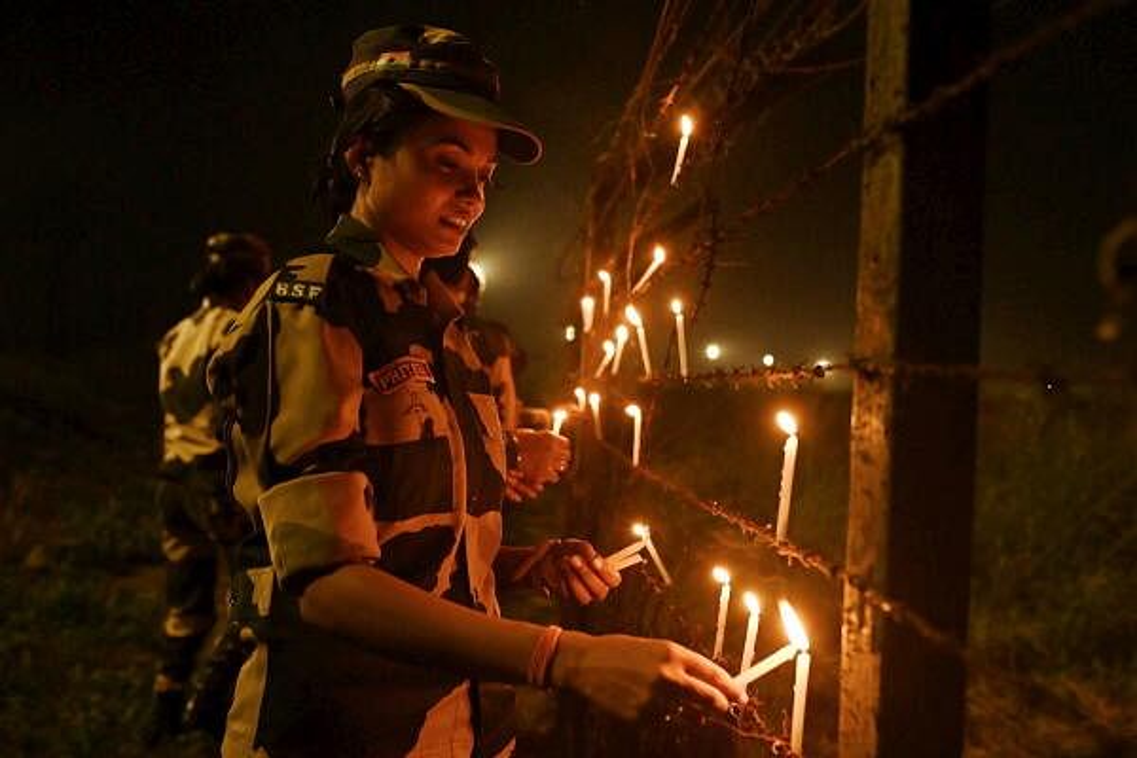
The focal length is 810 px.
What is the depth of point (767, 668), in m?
1.40
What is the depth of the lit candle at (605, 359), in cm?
385.2
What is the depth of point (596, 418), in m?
3.61
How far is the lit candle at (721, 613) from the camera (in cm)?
209.0
